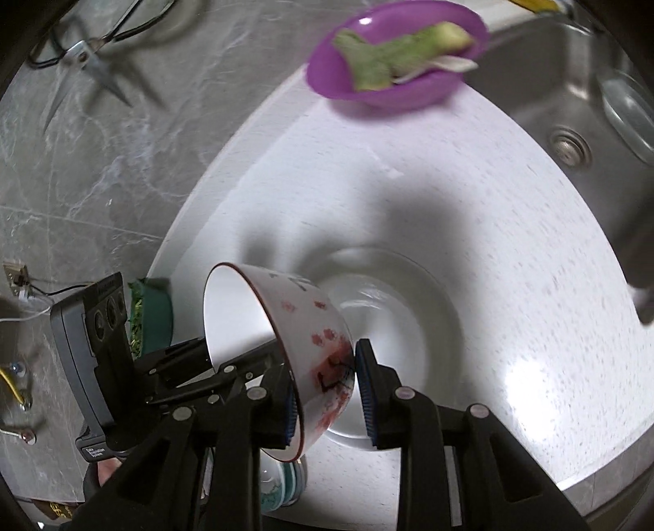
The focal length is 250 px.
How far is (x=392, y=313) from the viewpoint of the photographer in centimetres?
23.5

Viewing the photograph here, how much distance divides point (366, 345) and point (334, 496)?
0.283 meters

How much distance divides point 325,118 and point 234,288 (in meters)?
0.300

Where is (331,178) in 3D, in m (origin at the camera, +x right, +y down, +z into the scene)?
(0.005, -0.133, 0.296)

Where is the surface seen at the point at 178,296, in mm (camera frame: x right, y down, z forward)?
(-360, 32, 529)

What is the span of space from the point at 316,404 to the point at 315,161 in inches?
12.24

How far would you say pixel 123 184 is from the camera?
31.1 cm

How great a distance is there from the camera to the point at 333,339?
11.3 centimetres

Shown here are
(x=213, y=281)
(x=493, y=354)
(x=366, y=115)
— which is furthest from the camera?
(x=366, y=115)

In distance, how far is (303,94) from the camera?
311 millimetres

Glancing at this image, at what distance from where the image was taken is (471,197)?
19.9 centimetres

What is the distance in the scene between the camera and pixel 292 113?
337 mm

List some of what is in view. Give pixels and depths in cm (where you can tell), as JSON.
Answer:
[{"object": "teal-patterned dish", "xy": [282, 486], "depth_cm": 24.2}, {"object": "steel sink", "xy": [572, 123]}, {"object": "white plate", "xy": [413, 311], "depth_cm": 22.3}]

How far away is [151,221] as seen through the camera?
1.390ft

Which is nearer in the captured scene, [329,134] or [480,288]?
[480,288]

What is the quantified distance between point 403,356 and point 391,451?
109 millimetres

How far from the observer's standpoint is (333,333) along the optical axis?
11.5 centimetres

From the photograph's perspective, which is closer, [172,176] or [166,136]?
[166,136]
